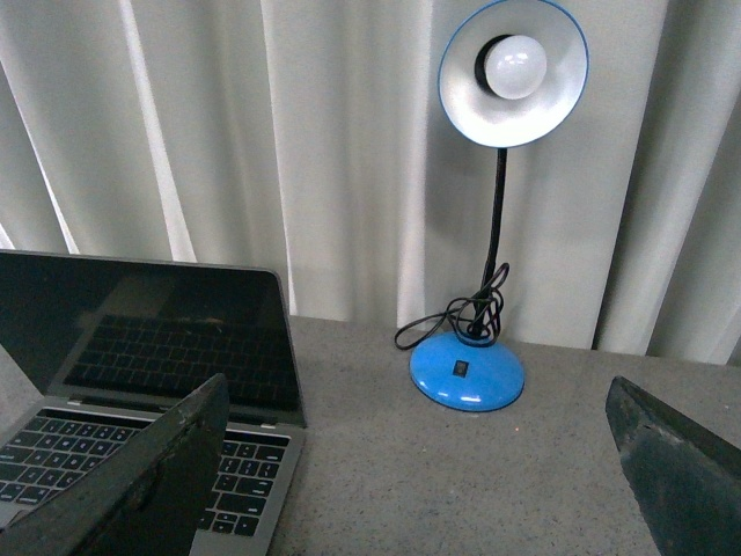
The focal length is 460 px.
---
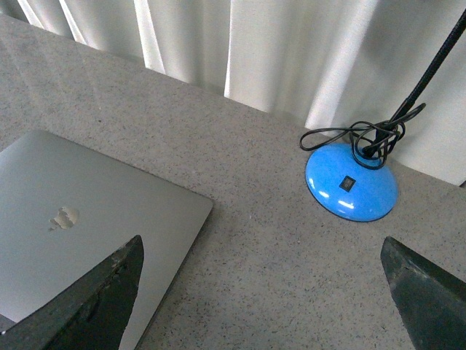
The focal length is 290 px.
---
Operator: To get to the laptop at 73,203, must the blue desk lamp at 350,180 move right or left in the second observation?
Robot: left
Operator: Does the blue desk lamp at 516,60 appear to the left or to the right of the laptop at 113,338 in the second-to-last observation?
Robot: right
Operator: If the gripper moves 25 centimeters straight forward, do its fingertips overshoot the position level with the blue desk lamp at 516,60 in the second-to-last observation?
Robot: No.
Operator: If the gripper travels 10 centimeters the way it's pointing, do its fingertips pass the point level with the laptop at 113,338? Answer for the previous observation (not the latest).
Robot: No.
